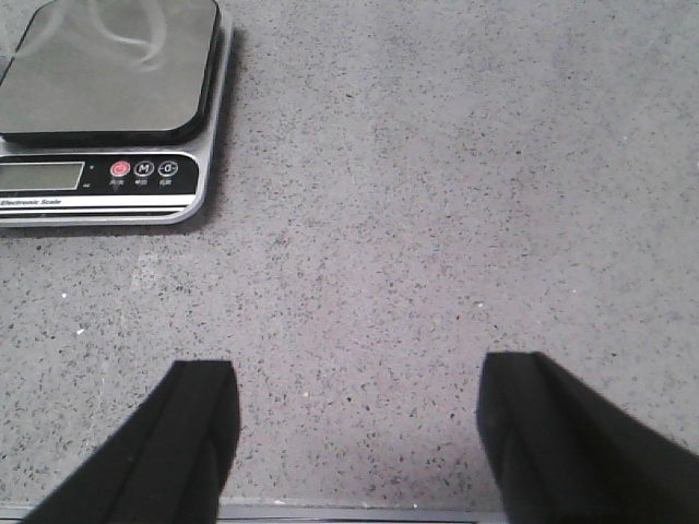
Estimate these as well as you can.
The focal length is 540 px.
> How far off is pixel (469, 103) from whoever took this picture?
A) 39.1 cm B) 66.7 cm
A
> quick q: pixel (123, 265) under 60 cm from the cam?
A) No B) Yes
B
> Estimate the distance from the camera to pixel (59, 292).
A) 11.3 cm B) 31.3 cm C) 18.8 cm
B
> How long would a straight line from pixel (123, 265) to pixel (111, 356) be?
A) 5.7 cm B) 3.6 cm
A
> Tell me how far into the scene pixel (16, 254) sits, measured from the camera.
A) 53.5 cm B) 20.0 cm C) 12.3 cm D) 32.7 cm
D
> how far away is pixel (206, 42) from pixel (16, 254)
A) 18.6 cm B) 10.2 cm
A
> Figure out whether pixel (297, 311) or pixel (206, 42) is nearer the camera.
A) pixel (297, 311) B) pixel (206, 42)
A
